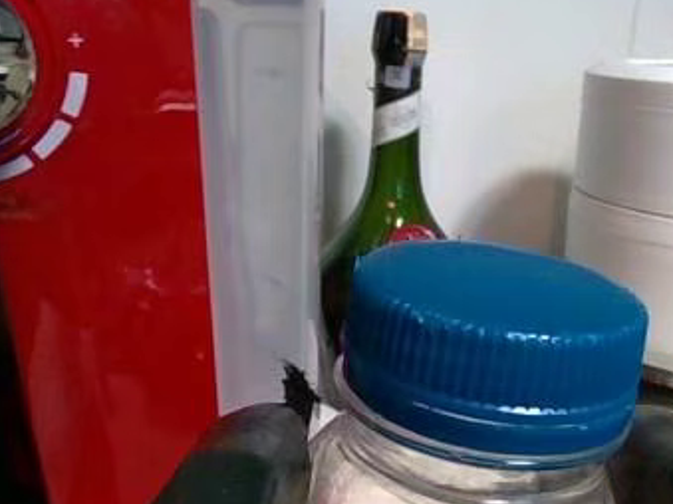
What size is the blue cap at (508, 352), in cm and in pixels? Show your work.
Physical span ≈ 2.9 cm
Edges: (344, 325), (640, 374)
Span in the image = √((640 − 344)² + (374 − 325)²) = 300 px
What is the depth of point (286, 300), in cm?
30.4
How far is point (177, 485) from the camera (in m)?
0.075
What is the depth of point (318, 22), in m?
0.299
